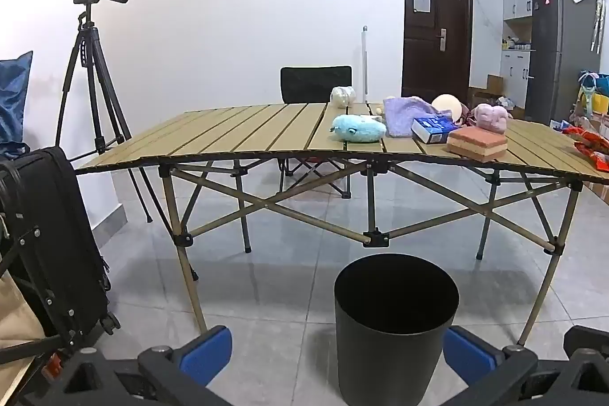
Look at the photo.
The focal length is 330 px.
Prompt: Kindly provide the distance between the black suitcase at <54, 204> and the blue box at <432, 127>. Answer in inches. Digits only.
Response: 32.4

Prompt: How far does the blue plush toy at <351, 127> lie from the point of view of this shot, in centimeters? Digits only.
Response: 50.3

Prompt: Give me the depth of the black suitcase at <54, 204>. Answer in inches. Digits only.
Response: 21.8

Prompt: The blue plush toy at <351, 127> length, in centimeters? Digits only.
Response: 8.8

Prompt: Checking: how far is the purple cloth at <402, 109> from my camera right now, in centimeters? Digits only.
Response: 57.5

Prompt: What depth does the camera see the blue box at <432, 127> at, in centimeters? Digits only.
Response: 52.6

